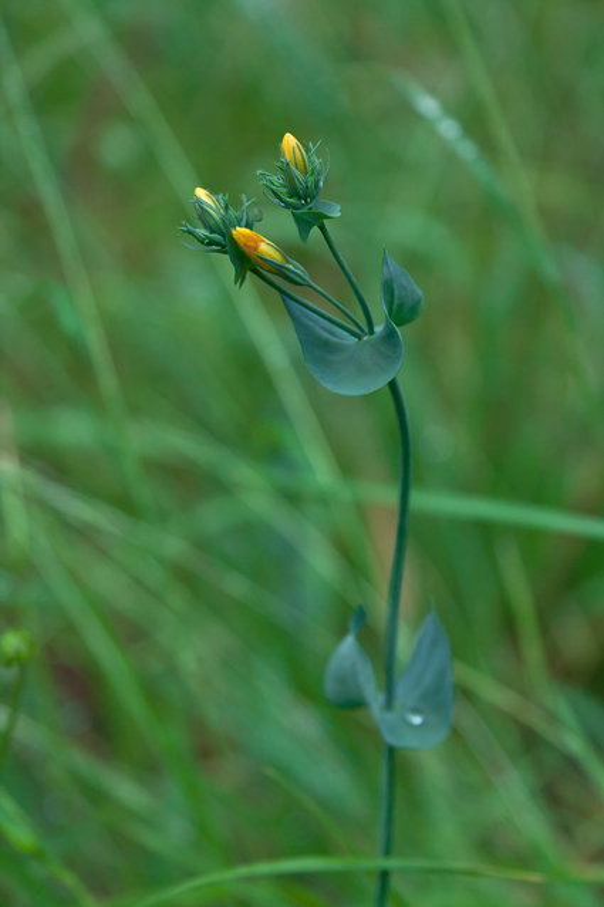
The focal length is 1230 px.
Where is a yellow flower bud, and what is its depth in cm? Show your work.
Pixel: (259, 249)
Edge pixels: (233, 231), (280, 272)
Size in pixels = sqrt((280 - 233)**2 + (272 - 231)**2) = 62 px
Real size ~ 1.1 cm
Depth = focal length * real size / size in pixels = 1230 * 1.1 / 62 = 21.8 cm
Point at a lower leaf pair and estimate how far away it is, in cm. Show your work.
Pixel: (411, 687)
Edge pixels: (333, 654), (452, 712)
Size in pixels = sqrt((452 - 333)**2 + (712 - 654)**2) = 132 px
Real size ~ 2.8 cm
Depth = focal length * real size / size in pixels = 1230 * 2.8 / 132 = 26.1 cm
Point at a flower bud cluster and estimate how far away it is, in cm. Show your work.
Pixel: (243, 221)
Edge pixels: (220, 253), (321, 161)
Size in pixels = sqrt((321 - 220)**2 + (253 - 161)**2) = 137 px
Real size ~ 2.6 cm
Depth = focal length * real size / size in pixels = 1230 * 2.6 / 137 = 23.3 cm
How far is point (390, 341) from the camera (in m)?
0.223
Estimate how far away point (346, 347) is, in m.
0.232
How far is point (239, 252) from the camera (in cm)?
22.5
